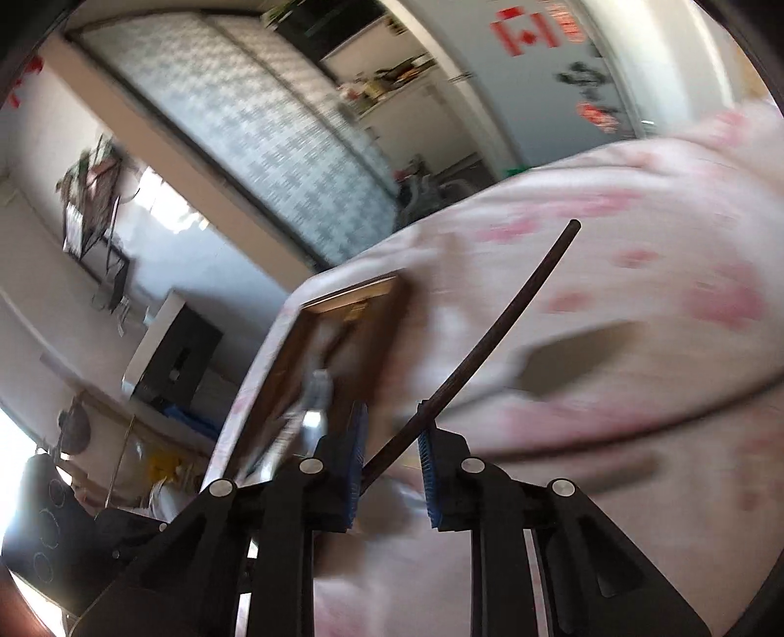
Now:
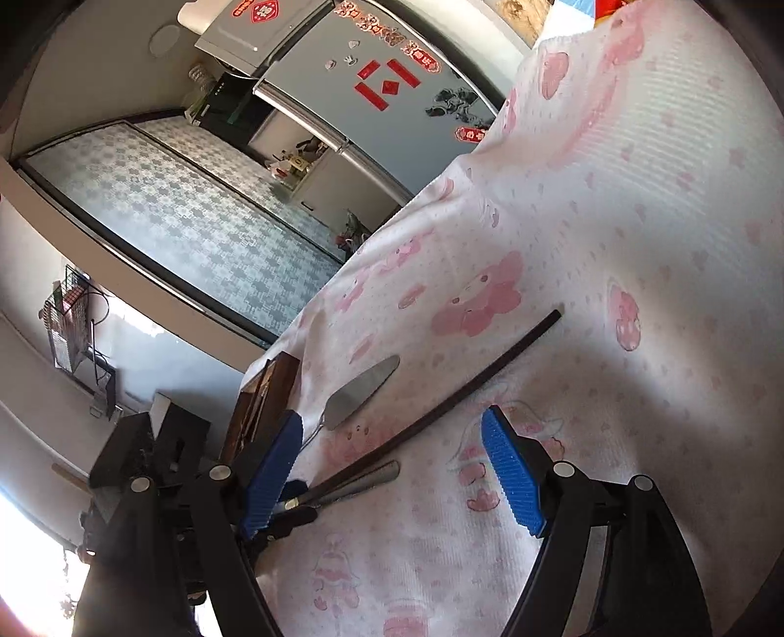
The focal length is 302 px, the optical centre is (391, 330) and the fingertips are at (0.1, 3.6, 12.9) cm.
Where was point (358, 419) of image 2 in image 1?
[580, 387]
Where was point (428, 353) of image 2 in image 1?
[685, 332]
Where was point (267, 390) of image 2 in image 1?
[359, 315]
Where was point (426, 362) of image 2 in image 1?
[685, 342]
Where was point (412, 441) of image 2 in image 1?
[679, 431]
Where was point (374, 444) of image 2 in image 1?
[617, 426]
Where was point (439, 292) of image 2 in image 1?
[677, 267]
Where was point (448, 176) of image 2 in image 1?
[645, 149]
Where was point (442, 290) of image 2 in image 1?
[681, 266]
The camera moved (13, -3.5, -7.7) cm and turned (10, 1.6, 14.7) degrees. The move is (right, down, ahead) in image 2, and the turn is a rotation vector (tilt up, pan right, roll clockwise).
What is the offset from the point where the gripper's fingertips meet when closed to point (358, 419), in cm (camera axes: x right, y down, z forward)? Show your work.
In image 1: (580, 387)
Lens distortion: too large to triangulate
Depth ≈ 21.0 cm
Right of the camera ≈ -2.4 cm
Down from the camera ≈ 6.4 cm
Offset = (right, down, depth) - fingertips = (-2.4, 6.4, 21.0) - (0.1, 3.6, 12.9) = (-2.5, 2.8, 8.1) cm
Would closing now pinch that exact spot? no
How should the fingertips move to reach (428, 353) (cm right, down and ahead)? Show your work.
In image 1: (685, 332)
Lens distortion: too large to triangulate
Depth ≈ 18.9 cm
Right of the camera = (x - centre x) * depth / focal length = (428 - 391) * 18.9 / 302 = 2.3 cm
Down from the camera = (y - centre y) * depth / focal length = (353 - 330) * 18.9 / 302 = 1.4 cm
Offset = (right, down, depth) - fingertips = (2.3, 1.4, 18.9) - (0.1, 3.6, 12.9) = (2.2, -2.2, 6.0) cm
Would closing now pinch that exact spot? no
